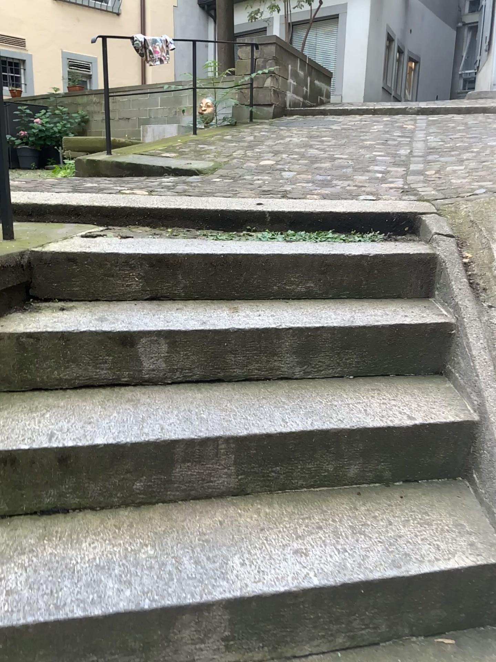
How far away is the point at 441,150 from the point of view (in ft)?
13.3

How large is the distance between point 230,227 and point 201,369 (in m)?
0.95

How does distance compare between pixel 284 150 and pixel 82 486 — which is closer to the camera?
pixel 82 486

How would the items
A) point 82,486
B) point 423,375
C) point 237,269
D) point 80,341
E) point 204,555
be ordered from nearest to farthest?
point 204,555, point 82,486, point 80,341, point 423,375, point 237,269

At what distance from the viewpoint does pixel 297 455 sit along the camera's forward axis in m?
1.42

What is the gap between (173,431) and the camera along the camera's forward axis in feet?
4.49

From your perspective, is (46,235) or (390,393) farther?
(46,235)

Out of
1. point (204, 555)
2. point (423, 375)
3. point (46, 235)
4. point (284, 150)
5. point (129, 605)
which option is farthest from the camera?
point (284, 150)

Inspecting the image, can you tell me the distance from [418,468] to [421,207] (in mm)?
1546

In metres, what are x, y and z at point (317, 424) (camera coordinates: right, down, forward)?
(0.18, 0.26, 1.44)

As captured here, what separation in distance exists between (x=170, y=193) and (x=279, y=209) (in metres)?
0.57

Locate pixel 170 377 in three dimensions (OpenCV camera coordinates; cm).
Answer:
(-23, 16, 164)

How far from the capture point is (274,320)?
1712 millimetres

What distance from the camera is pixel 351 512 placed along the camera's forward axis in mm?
1358

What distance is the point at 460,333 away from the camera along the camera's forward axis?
68.3 inches

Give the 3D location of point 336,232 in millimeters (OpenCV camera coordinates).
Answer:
(371, -379, 2299)

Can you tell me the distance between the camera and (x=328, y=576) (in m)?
1.14

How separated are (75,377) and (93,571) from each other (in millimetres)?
600

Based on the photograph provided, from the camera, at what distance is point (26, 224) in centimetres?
227

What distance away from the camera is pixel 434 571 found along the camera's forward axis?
1188mm

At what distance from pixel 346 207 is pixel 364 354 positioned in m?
1.13

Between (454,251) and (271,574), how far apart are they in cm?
145

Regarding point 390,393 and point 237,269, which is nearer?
point 390,393
